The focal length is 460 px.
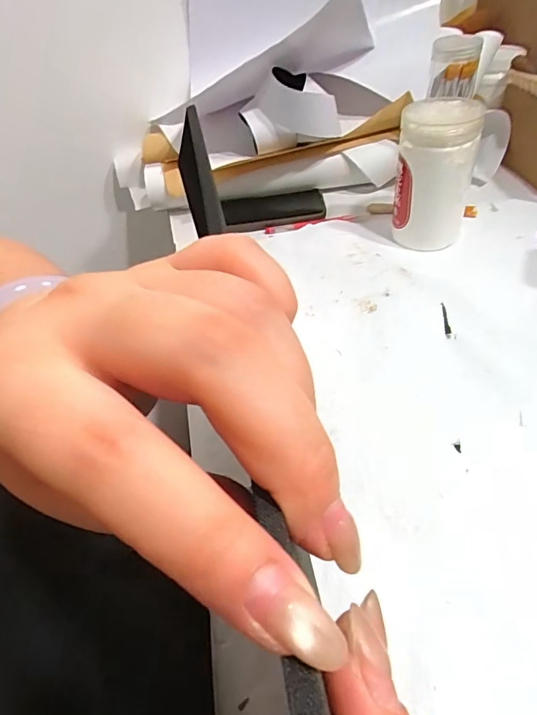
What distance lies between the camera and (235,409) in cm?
9.1

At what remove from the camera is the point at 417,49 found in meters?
0.644

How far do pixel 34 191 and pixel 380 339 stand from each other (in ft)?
2.462

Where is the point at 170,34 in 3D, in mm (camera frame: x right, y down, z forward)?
(-161, -531, 757)

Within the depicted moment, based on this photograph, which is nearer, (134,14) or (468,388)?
(468,388)

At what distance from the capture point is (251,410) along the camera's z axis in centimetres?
9.0

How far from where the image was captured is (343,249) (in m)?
0.568

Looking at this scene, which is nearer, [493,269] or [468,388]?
[468,388]

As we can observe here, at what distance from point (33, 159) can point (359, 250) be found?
63.2 cm

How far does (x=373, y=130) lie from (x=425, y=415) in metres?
0.455

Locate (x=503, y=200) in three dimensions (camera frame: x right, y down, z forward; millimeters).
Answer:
(320, -214, 628)

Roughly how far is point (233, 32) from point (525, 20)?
447mm

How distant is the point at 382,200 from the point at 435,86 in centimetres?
15.2

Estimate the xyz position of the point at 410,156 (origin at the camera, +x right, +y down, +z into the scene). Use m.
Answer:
(0.154, -0.218, 0.499)

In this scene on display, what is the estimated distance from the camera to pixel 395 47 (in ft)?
2.121

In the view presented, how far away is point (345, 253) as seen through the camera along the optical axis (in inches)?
22.17

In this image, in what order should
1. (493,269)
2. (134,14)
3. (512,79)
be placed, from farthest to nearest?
(134,14) → (512,79) → (493,269)

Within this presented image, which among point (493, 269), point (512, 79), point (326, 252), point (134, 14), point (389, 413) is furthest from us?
point (134, 14)

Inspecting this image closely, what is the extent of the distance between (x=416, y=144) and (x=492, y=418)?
0.961 ft

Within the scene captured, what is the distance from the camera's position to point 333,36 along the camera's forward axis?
617 millimetres

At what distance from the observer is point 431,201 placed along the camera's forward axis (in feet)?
1.764

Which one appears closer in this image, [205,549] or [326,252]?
[205,549]

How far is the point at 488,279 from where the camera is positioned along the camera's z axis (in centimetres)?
50.2
